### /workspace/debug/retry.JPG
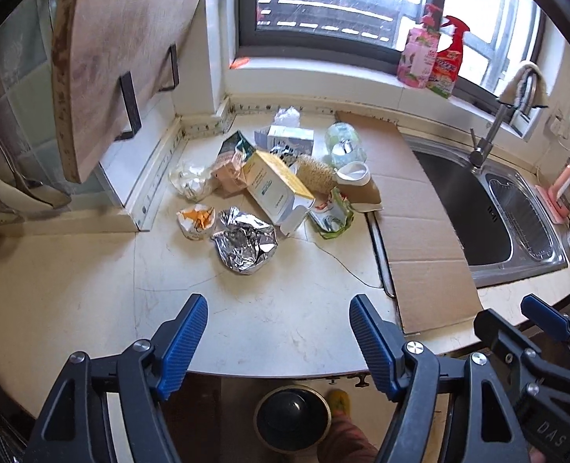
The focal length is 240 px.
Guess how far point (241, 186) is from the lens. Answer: About 33.5 cm.
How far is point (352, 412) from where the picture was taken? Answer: About 76.1 cm.
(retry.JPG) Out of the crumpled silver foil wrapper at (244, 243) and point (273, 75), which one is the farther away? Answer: Point (273, 75).
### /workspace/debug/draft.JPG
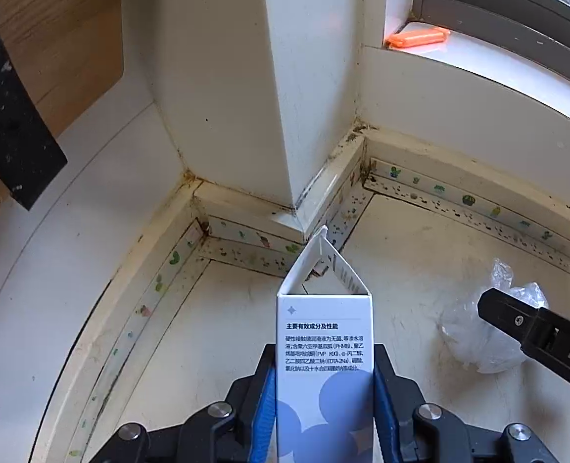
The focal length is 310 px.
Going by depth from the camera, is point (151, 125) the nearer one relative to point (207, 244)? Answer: Yes.
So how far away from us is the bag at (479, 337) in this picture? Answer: About 13.5 cm.
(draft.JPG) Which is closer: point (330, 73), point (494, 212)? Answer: Point (330, 73).
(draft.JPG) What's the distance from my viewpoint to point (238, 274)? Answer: About 21.4 cm.
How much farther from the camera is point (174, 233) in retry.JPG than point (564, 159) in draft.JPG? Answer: 16.9 cm.
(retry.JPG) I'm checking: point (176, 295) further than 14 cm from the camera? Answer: Yes.
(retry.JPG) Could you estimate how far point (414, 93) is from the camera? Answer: About 49.9 cm.
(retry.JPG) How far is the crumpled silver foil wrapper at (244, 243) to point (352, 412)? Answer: About 93.1 cm.
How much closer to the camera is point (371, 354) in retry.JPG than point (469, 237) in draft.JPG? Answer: 12.5 cm.
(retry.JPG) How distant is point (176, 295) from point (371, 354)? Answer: About 24.8 cm.
